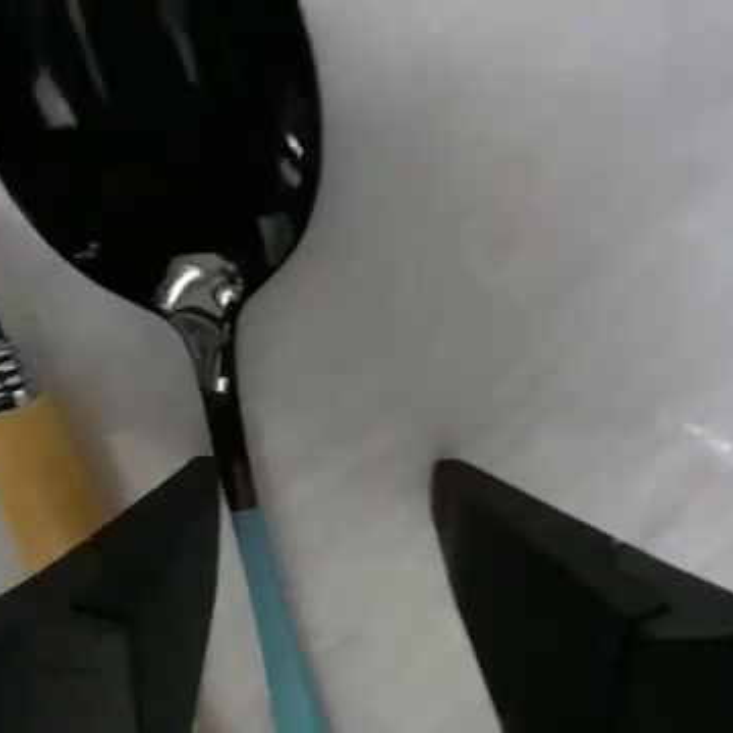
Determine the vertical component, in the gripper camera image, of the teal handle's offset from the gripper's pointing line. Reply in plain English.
In the gripper frame, the teal handle's up/down displacement from the approach line is 5.0 cm down.
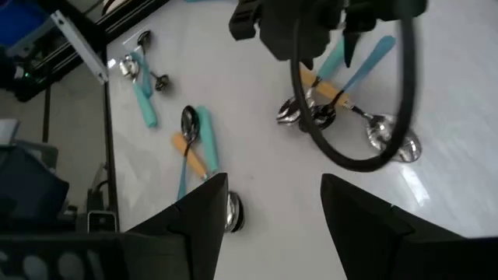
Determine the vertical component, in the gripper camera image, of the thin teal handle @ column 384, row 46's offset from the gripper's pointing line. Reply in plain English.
In the gripper frame, the thin teal handle @ column 384, row 46's up/down displacement from the approach line is 5.8 cm up.
